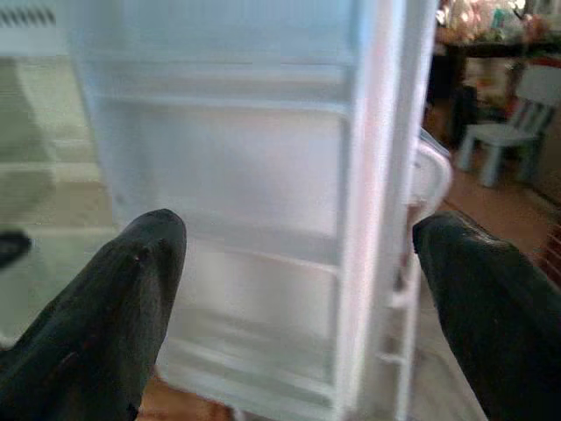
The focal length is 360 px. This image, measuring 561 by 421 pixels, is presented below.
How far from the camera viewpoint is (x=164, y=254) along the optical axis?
8.2 centimetres

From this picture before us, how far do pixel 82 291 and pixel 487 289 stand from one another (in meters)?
0.08

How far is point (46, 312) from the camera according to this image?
0.06m

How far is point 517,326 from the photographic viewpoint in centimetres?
6.4

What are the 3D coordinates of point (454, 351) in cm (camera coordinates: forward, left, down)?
(8.2, -4.1, 3.3)

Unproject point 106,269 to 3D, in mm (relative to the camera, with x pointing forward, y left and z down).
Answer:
(67, 33, 12)

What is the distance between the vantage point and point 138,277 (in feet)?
0.23

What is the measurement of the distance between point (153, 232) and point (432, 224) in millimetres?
72

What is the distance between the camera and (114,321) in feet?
0.20

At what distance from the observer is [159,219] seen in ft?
0.29

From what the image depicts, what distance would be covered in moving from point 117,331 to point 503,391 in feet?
0.24

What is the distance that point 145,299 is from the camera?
0.07 metres

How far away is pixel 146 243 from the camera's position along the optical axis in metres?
0.08

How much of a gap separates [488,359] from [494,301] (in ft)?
0.04

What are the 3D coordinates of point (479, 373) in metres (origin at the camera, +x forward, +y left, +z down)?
(0.075, -0.042, 0.035)

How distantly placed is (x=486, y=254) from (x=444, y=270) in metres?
0.01

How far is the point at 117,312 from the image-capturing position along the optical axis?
0.203ft
